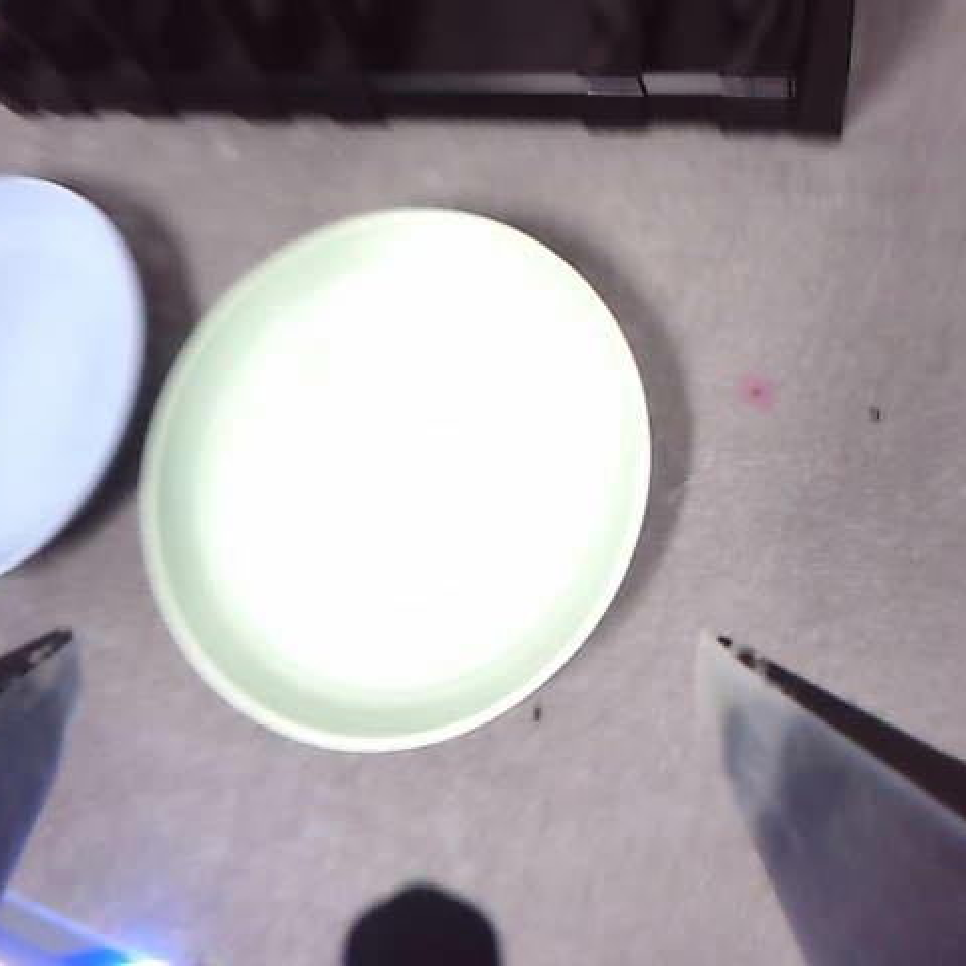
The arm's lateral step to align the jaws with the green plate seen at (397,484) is 0.5 cm to the left.
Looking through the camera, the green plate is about 35.2 cm away.
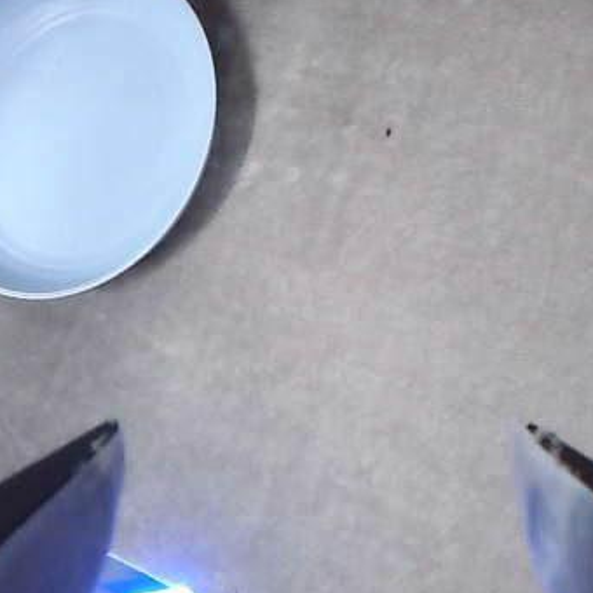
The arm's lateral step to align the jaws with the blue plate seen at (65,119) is 15.7 cm to the left.
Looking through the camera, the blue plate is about 46.6 cm away.
